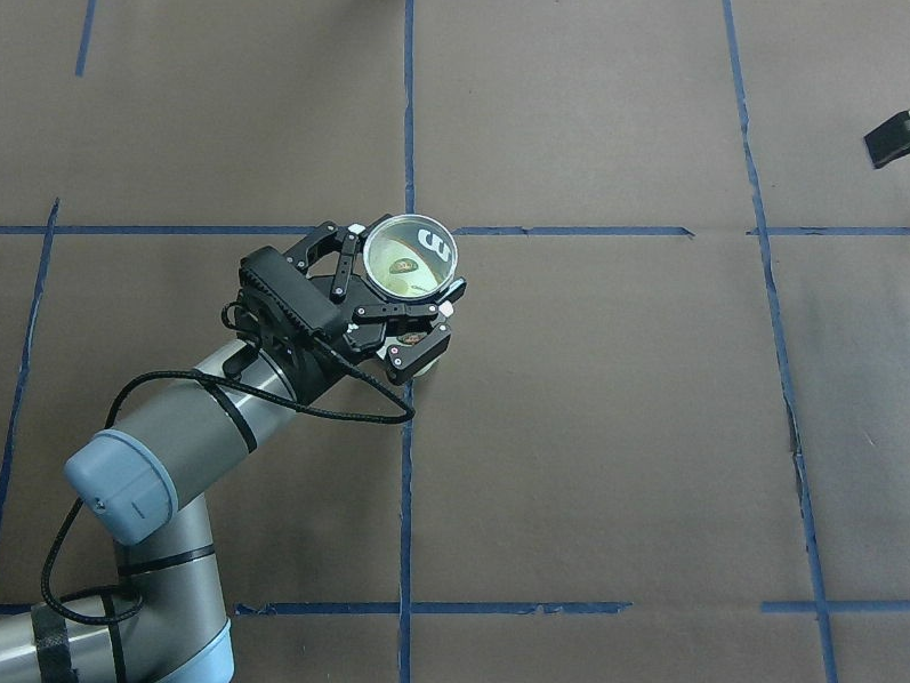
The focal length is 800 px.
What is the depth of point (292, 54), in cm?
98.1
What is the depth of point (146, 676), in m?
0.60
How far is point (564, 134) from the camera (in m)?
0.94
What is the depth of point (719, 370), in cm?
84.5
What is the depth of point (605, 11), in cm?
101.2
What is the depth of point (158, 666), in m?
0.60
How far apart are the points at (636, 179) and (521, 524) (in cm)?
41.6
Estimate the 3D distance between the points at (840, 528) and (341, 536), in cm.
49.2
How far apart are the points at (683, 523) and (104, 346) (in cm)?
62.4
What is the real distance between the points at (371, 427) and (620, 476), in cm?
25.5
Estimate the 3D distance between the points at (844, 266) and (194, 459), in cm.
72.9
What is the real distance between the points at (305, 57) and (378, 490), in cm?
53.6
